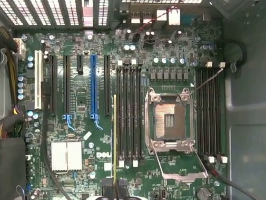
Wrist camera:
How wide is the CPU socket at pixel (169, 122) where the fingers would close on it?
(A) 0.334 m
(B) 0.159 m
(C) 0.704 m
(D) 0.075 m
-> D
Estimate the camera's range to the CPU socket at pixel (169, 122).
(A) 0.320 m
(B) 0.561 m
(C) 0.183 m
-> A
